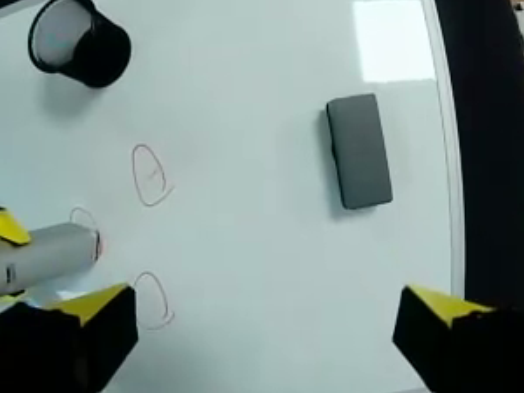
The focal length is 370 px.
Measured across, the eraser comes to 5.3 cm.
Taking its longest dimension, the eraser measures about 10.9 cm.
The straight-line distance between the probe at (27, 261) and the eraser at (360, 151) is 33.1 cm.
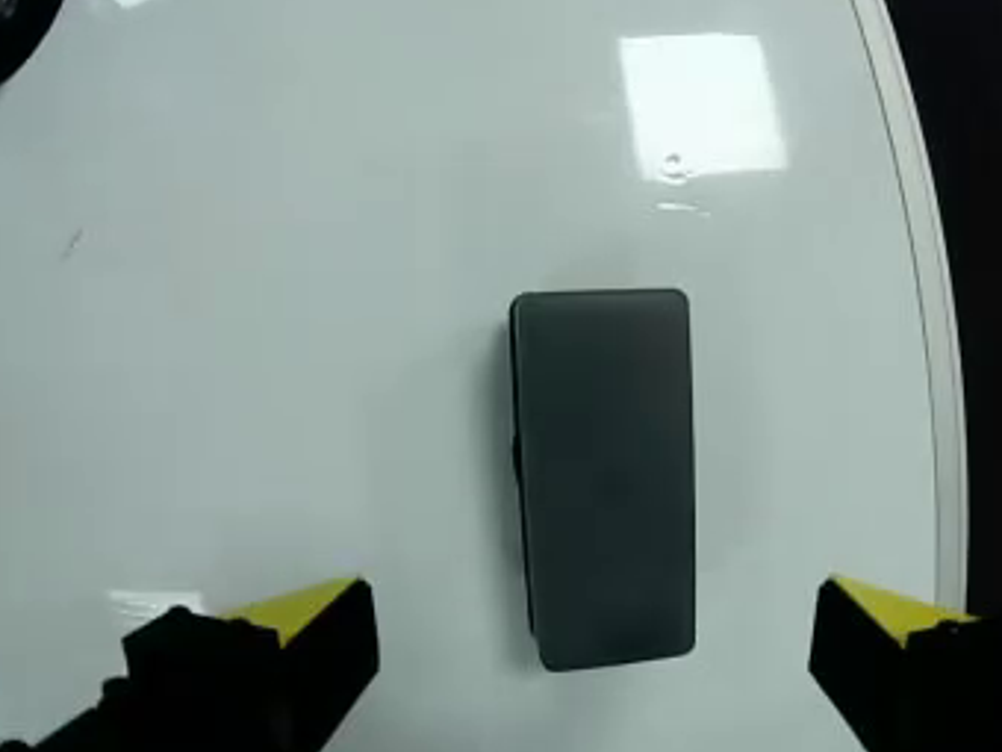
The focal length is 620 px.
The straight-line distance between the dark border strip at (944, 160) and the eraser at (602, 476) is 19.5 cm.
